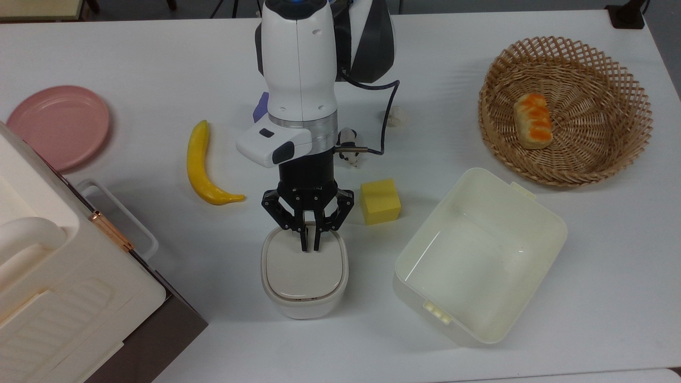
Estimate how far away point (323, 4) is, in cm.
52.5
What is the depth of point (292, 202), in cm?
66.6
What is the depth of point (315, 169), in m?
0.610
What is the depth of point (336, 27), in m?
0.597
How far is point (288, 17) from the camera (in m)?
0.506
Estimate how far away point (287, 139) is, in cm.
55.8
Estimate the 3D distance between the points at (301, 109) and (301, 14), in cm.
10.5
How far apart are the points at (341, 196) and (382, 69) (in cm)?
18.1
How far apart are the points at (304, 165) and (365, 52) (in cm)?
16.3
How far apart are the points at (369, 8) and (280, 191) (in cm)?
26.7
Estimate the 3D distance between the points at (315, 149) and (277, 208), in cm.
13.2
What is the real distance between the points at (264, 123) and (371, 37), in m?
0.173
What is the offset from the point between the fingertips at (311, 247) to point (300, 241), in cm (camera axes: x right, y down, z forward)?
-1.6, -1.0, -1.4
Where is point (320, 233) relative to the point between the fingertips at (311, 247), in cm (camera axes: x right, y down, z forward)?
1.4, -2.4, -2.4
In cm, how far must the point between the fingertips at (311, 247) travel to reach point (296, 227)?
5.2
